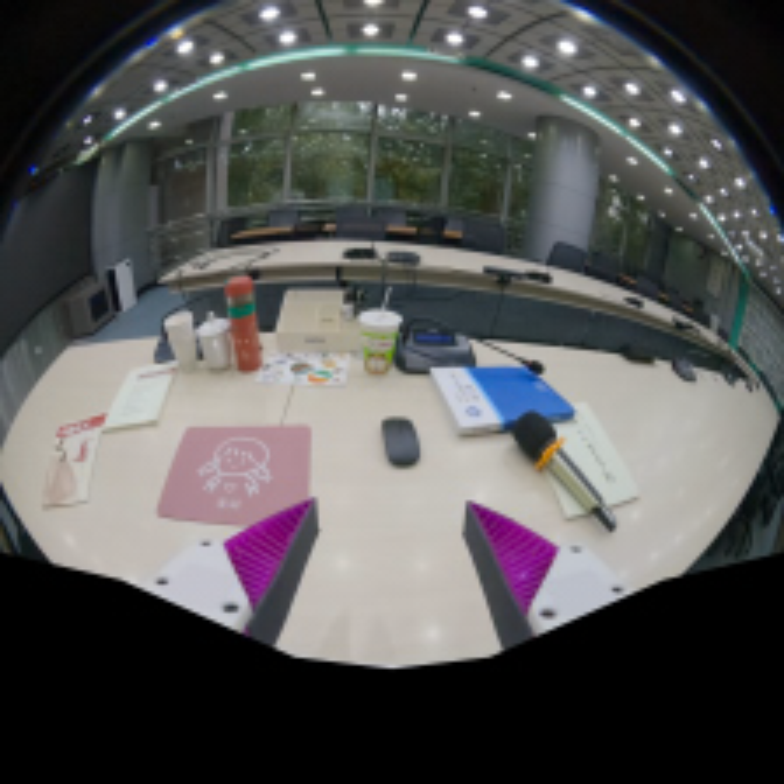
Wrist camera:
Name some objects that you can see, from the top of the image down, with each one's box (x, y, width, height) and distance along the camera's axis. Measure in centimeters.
1. black desktop conference microphone: [483, 266, 70, 21]; 173.2 cm
2. red thermos bottle: [224, 276, 38, 95]; 57.2 cm
3. beige box: [276, 290, 84, 64]; 77.8 cm
4. paper cup with straw: [360, 294, 42, 80]; 62.2 cm
5. colorful sticker sheet: [256, 354, 94, 34]; 70.1 cm
6. pale green booklet: [105, 364, 73, 66]; 54.3 cm
7. blue and white book: [430, 368, 144, 66]; 61.9 cm
8. pale green booklet: [546, 402, 94, 116]; 54.0 cm
9. black desktop conference microphone: [511, 413, 105, 119]; 49.1 cm
10. black computer mouse: [382, 416, 38, 50]; 51.2 cm
11. pink mouse pad: [158, 427, 154, 98]; 43.2 cm

